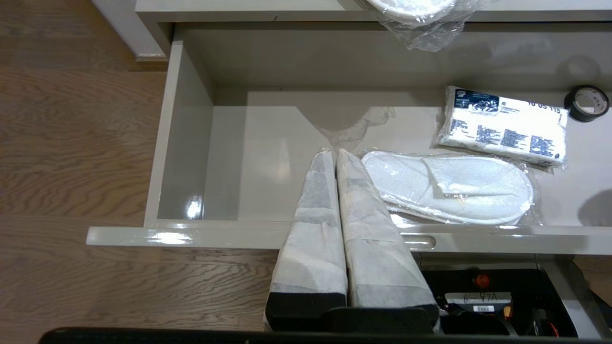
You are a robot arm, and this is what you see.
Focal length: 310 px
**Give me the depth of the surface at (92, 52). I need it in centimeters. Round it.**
109 cm

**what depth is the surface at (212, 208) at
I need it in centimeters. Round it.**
51 cm

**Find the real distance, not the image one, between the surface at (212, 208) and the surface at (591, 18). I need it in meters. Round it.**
0.57 m

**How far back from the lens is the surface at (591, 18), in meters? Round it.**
0.38 m

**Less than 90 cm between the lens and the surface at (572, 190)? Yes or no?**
yes

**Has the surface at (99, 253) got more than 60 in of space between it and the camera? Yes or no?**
no

